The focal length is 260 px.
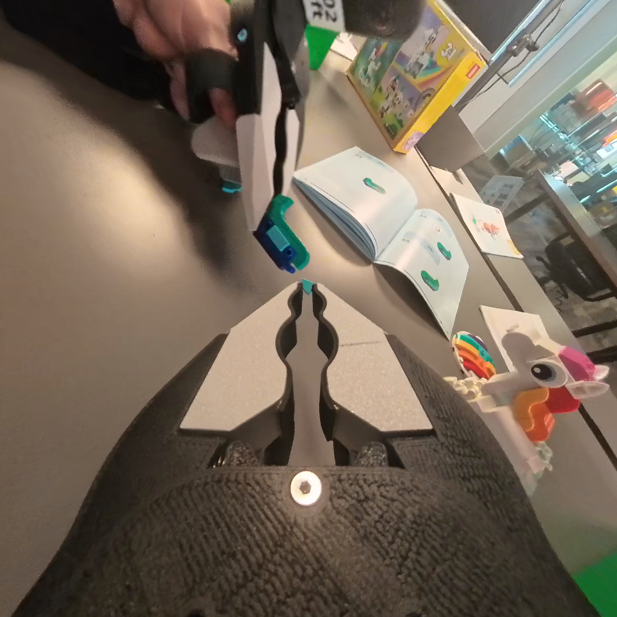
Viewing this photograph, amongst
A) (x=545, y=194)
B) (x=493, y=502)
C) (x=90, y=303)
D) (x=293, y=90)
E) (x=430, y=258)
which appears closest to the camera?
(x=493, y=502)

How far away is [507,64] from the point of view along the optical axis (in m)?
3.498

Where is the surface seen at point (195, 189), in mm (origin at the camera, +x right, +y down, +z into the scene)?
(-88, -93, 202)

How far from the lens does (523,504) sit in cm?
5.1

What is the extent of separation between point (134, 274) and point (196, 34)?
0.151 metres

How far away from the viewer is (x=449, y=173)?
537 millimetres

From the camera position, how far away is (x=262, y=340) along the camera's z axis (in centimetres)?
9.4

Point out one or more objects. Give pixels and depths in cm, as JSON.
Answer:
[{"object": "open instruction booklet", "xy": [384, 217], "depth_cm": 29.1}, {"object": "leaflet", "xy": [487, 227], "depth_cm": 49.5}, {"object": "lego box", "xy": [414, 76], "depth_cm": 38.8}, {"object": "assembly", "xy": [283, 233], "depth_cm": 17.2}, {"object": "unicorn head build", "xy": [540, 384], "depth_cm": 15.1}]

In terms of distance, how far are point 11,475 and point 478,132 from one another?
19.521ft

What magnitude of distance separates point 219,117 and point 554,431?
1.499 ft

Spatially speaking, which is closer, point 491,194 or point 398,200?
point 398,200

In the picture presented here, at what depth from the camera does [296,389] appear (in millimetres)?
172

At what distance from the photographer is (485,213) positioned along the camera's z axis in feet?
1.690

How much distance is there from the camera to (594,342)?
3.058 metres

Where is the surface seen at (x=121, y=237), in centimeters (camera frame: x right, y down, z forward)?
(-11.5, -4.4, 15.9)

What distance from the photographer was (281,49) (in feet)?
0.532

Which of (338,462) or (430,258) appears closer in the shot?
(338,462)

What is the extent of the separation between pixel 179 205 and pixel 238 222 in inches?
1.68
